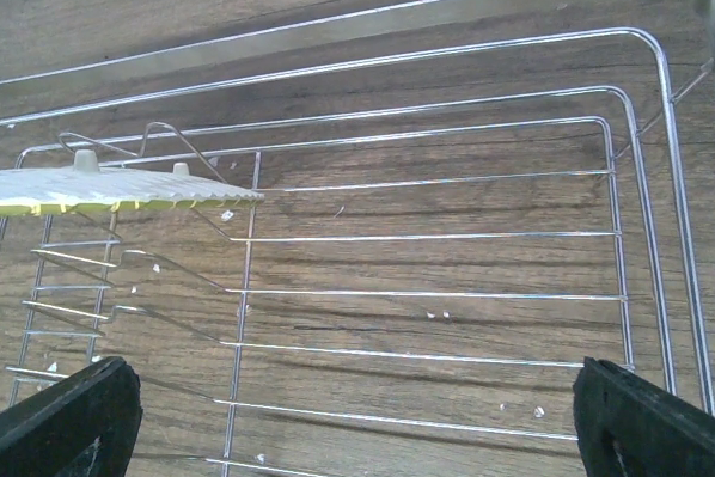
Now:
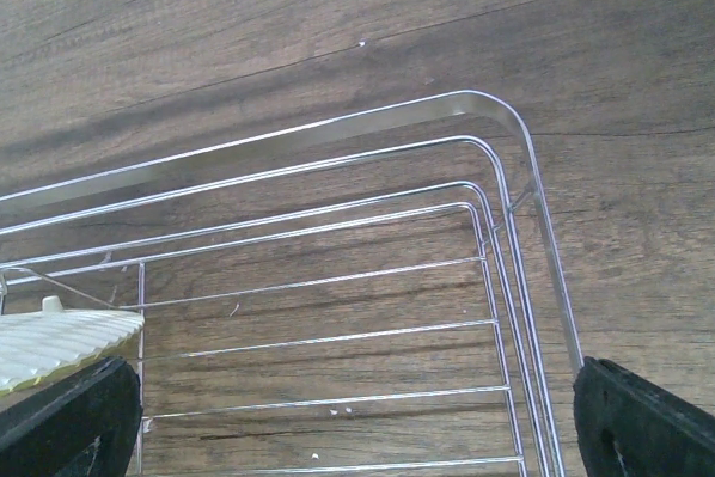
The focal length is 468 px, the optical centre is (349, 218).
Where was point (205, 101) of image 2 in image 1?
[325, 15]
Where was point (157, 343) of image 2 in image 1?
[261, 232]
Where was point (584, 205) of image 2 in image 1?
out of view
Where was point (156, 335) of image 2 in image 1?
[259, 228]
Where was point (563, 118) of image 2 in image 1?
[708, 49]
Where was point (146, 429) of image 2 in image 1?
[242, 314]
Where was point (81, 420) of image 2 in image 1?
on the gripper
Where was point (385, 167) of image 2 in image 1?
[506, 88]
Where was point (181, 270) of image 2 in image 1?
[288, 172]
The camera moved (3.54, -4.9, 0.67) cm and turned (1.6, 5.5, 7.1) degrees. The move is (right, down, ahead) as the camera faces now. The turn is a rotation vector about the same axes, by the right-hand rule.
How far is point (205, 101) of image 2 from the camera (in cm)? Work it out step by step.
In image 1: (325, 15)
Lens distortion: small
With the camera's turn undone = (325, 15) rotated by (-1.6, -5.5, -7.1) degrees = (256, 35)
Shift in y = 35 - 101 = -66 px
Pixels from centre = 35 - 218 = -183 px
Depth = (focal length × move down - pixels from centre × move ahead) / shift = (468 × (-4.9) - (-183) × 0.67) / (-66) = (-2293.2 - (-122.61)) / (-66) = -2170.59 / (-66) = 32.9 cm
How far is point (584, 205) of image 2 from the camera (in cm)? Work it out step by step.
In image 1: out of view, so can't triangulate
Depth by eye ≈ 24.4 cm
